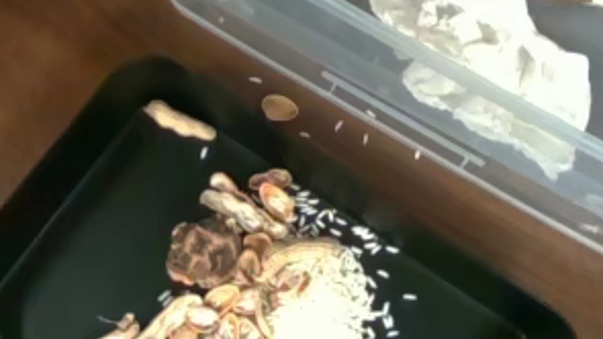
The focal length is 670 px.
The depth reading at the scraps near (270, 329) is 34 cm.
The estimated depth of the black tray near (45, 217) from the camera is 34 cm.
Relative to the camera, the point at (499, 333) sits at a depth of 35 cm.
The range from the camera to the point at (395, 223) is 35 cm.
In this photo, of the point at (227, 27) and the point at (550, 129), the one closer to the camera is the point at (550, 129).
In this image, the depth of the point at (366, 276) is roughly 35 cm.
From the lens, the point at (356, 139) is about 37 cm away.
